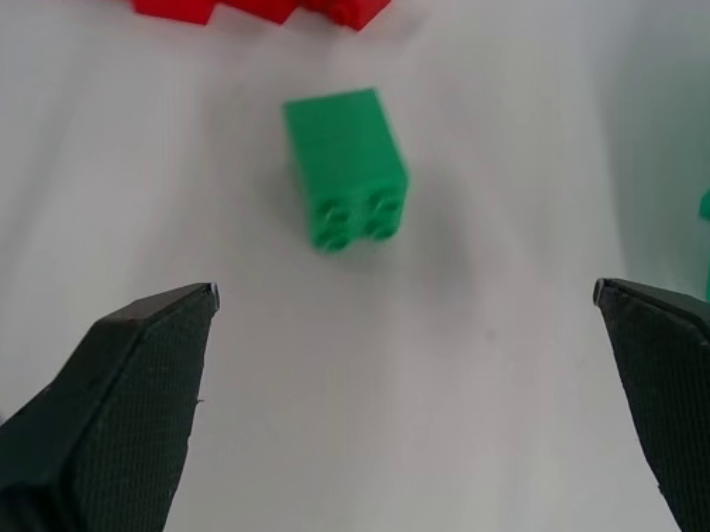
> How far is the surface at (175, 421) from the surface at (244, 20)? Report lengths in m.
About 0.198m.
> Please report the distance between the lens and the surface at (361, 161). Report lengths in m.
About 0.166m.
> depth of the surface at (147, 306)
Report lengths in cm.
About 8.4cm.
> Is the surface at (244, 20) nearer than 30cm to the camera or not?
Yes.
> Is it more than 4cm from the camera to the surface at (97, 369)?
Yes.
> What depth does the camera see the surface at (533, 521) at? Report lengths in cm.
About 14.7cm.
